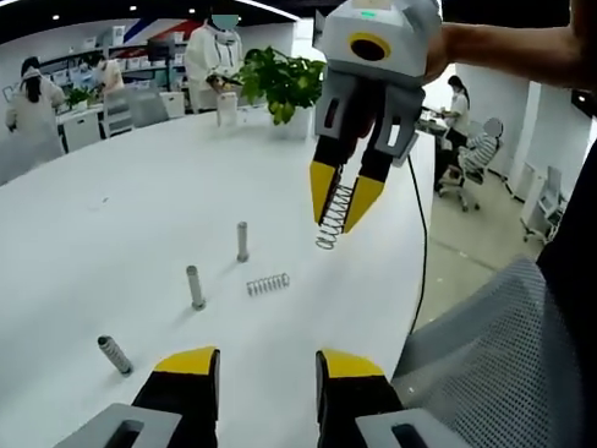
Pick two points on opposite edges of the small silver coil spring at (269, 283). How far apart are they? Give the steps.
True size ~ 5.4 cm
Endpoints: (247, 289), (288, 279)
Size in the image = sqrt((288 - 247)**2 + (289 - 279)**2) = 42 px
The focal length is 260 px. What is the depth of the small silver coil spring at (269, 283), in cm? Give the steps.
Depth = focal length * true size / size in the image = 260 * 5.4 / 42 = 33.4 cm
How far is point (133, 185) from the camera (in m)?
0.53
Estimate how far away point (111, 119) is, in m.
2.29
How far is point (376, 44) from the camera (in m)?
0.12
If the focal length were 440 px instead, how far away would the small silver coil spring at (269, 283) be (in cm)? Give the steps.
Depth = focal length * true size / size in the image = 440 * 5.4 / 42 = 56.6 cm
